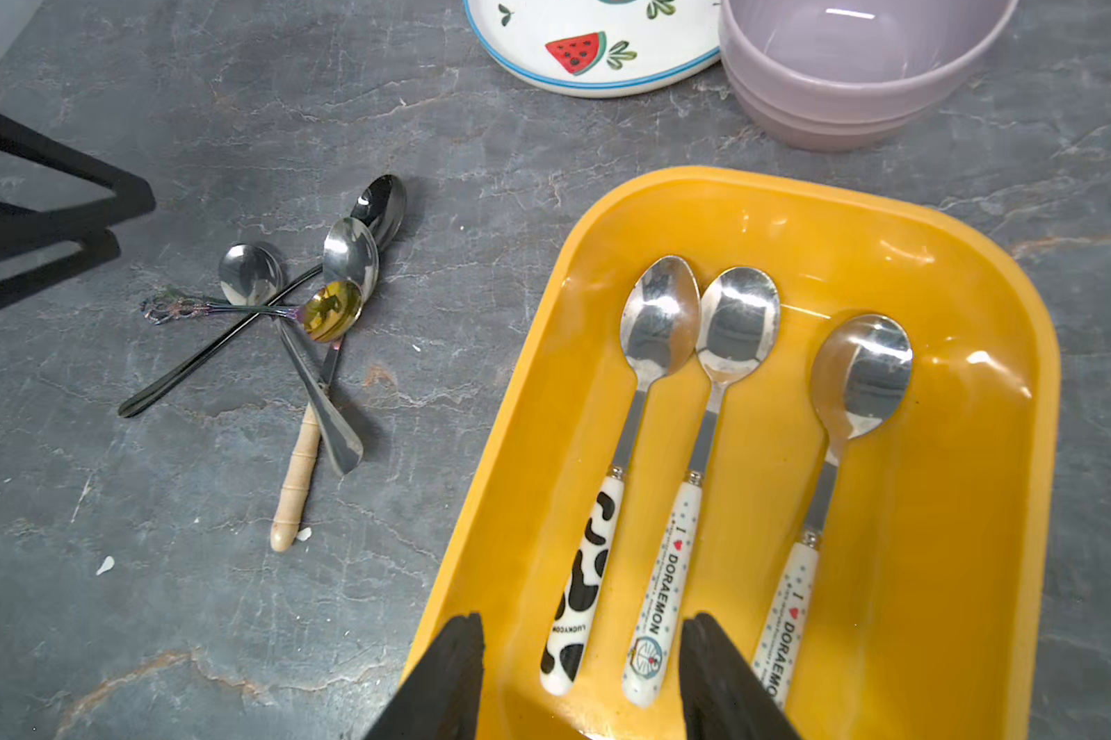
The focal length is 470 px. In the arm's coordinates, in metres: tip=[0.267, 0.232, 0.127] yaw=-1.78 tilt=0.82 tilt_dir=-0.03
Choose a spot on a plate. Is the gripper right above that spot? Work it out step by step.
Plate: at (595, 28)
Spot straight below the gripper: (631, 593)
Error right in the image: about -0.013 m
Error up in the image: about 0.302 m
Image right, in the arm's axes = (cos(yaw), sin(yaw)) = (cos(-1.78), sin(-1.78)) = (-0.208, -0.978)
Image up, in the arm's axes = (-sin(yaw), cos(yaw)) = (0.978, -0.208)
Move = error right * image right + error up * image up = -0.013 * (-0.208, -0.978) + 0.302 * (0.978, -0.208) = (0.298, -0.050) m
Target = tip + move = (0.267, 0.232) + (0.298, -0.050) = (0.565, 0.182) m
Length of the move = sqrt(0.298^2 + (-0.050)^2) = 0.302 m
Lined up (within 0.02 m)? 0.302 >= 0.02, so no
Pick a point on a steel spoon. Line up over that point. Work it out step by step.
Steel spoon: at (739, 306)
Spot straight below the gripper: (631, 593)
Error right in the image: about 0.053 m
Error up in the image: about 0.112 m
Image right, in the arm's axes = (cos(yaw), sin(yaw)) = (cos(-1.78), sin(-1.78)) = (-0.208, -0.978)
Image up, in the arm's axes = (-sin(yaw), cos(yaw)) = (0.978, -0.208)
Move = error right * image right + error up * image up = 0.053 * (-0.208, -0.978) + 0.112 * (0.978, -0.208) = (0.099, -0.075) m
Target = tip + move = (0.267, 0.232) + (0.099, -0.075) = (0.366, 0.157) m
Length of the move = sqrt(0.099^2 + (-0.075)^2) = 0.124 m
Lined up before moving (within 0.02 m)? 0.124 >= 0.02, so no
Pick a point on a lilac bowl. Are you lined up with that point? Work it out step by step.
Lilac bowl: at (850, 39)
Spot straight below the gripper: (631, 593)
Error right in the image: about 0.120 m
Error up in the image: about 0.246 m
Image right, in the arm's axes = (cos(yaw), sin(yaw)) = (cos(-1.78), sin(-1.78)) = (-0.208, -0.978)
Image up, in the arm's axes = (-sin(yaw), cos(yaw)) = (0.978, -0.208)
Move = error right * image right + error up * image up = 0.120 * (-0.208, -0.978) + 0.246 * (0.978, -0.208) = (0.216, -0.169) m
Target = tip + move = (0.267, 0.232) + (0.216, -0.169) = (0.483, 0.063) m
Length of the move = sqrt(0.216^2 + (-0.169)^2) = 0.274 m
Lined up (within 0.02 m)? 0.274 >= 0.02, so no
